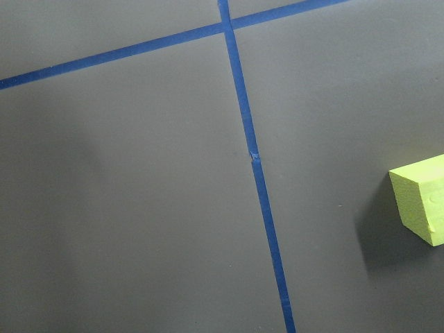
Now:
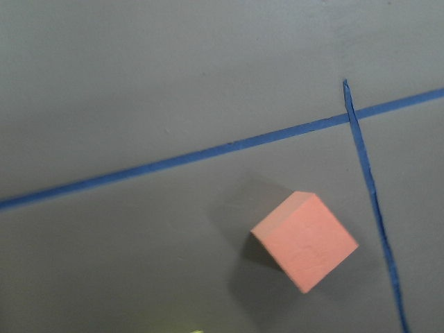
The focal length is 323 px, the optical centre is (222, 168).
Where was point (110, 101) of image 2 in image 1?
out of view
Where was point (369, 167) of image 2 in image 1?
out of view
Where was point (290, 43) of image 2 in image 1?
out of view
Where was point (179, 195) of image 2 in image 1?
[442, 11]
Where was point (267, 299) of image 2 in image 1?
out of view
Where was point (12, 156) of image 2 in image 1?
out of view
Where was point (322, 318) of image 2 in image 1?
out of view
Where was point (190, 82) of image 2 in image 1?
out of view
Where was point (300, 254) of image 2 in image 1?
out of view
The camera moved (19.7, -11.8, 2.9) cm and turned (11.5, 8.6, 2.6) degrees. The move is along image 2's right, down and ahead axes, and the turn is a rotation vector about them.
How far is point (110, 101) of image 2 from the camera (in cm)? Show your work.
Same point in image 1: out of view, so can't triangulate
Depth ≈ 32.5 cm
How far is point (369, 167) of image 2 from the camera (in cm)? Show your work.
Same point in image 1: out of view, so can't triangulate
Depth ≈ 34.4 cm
